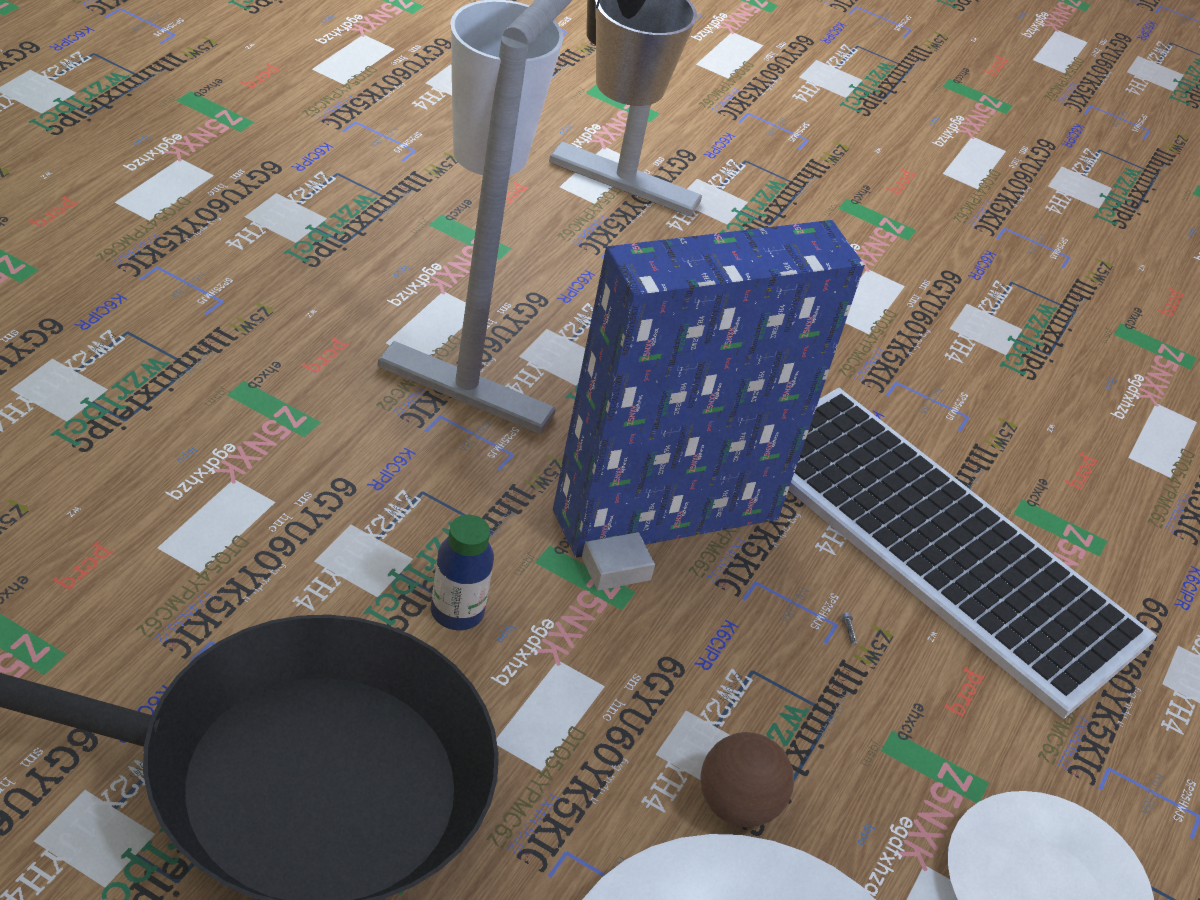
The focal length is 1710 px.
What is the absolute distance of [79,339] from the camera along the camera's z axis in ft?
4.851

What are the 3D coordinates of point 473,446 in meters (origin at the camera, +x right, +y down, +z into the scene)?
(-0.108, -0.003, 1.462)

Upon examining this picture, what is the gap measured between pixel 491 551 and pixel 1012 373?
24.36 inches

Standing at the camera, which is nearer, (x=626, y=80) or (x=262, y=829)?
(x=262, y=829)

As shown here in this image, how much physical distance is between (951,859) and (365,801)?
1.371 feet

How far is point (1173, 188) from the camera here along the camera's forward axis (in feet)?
6.326

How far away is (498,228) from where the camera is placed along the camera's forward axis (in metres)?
1.374

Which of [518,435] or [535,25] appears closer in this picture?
[535,25]

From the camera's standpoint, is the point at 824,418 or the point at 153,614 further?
the point at 824,418

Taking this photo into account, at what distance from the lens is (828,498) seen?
1.463 meters

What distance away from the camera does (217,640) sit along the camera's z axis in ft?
4.185

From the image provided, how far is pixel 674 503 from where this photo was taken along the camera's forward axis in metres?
1.386

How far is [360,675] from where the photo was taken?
1.262 meters

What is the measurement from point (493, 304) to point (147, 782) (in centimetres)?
62.2

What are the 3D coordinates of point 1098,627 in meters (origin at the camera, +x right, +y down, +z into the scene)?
(0.410, 0.146, 1.404)

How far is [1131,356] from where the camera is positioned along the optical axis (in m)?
1.697

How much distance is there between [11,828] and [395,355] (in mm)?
543
